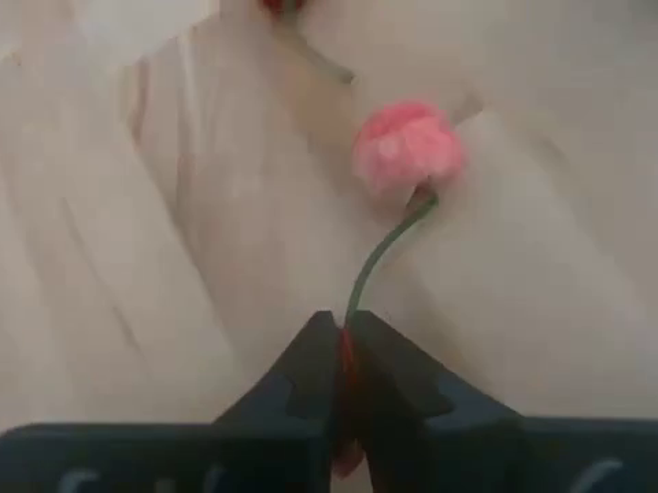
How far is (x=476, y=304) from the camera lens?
0.111 m

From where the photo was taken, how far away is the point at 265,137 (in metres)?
0.132

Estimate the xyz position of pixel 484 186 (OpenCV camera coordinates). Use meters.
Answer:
(0.041, -0.016, 0.119)

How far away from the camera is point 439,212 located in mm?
117

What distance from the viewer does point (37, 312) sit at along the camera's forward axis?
12.8cm

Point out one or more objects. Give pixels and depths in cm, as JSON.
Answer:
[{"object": "pink berry", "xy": [409, 144], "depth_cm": 10.3}]

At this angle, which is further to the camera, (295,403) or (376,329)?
(376,329)

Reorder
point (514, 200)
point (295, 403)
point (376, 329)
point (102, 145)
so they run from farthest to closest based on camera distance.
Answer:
1. point (102, 145)
2. point (514, 200)
3. point (376, 329)
4. point (295, 403)

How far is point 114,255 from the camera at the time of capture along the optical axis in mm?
129

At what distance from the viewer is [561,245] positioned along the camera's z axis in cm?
11.3

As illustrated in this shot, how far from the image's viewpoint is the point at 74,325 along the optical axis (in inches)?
4.94

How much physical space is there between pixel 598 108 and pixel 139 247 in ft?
0.438

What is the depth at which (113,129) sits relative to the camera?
14.1 centimetres

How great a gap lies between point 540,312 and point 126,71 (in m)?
0.146

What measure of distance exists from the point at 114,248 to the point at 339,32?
0.096 meters

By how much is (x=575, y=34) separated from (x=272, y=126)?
3.53 inches

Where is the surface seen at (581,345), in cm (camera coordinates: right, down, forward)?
(5.9, 2.3, 10.7)

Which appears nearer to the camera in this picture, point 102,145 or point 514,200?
point 514,200
